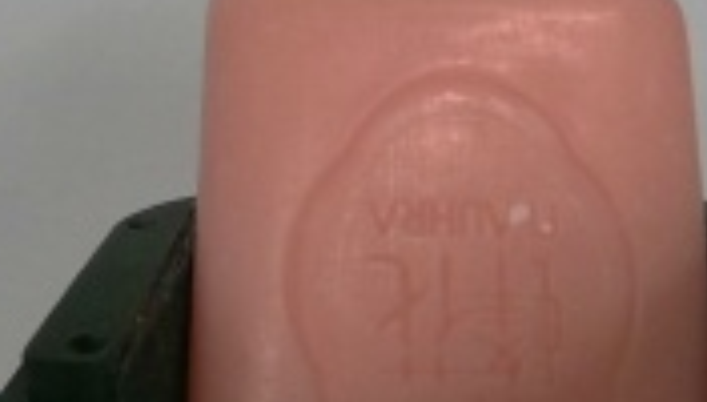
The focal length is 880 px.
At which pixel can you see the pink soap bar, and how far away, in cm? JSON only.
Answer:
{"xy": [459, 335], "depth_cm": 7.3}

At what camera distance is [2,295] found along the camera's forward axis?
14.6 cm

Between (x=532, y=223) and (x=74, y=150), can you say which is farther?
(x=74, y=150)

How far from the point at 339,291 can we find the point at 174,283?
0.050 feet

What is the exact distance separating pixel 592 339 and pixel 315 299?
2.4 centimetres

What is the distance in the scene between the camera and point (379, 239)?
75mm

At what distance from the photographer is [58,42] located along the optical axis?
16.2 cm

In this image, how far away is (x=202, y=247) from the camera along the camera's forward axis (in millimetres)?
79

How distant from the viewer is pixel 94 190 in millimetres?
153

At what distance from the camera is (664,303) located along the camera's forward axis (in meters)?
0.077

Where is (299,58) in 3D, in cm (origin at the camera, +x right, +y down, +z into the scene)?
(-0.5, -1.3, 7.9)

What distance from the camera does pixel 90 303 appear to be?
7.2 centimetres

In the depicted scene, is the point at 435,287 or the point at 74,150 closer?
the point at 435,287

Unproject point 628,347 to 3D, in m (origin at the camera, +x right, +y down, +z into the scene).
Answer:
(0.024, 0.013, 0.075)

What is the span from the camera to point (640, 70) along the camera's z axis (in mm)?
81

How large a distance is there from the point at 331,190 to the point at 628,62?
30mm
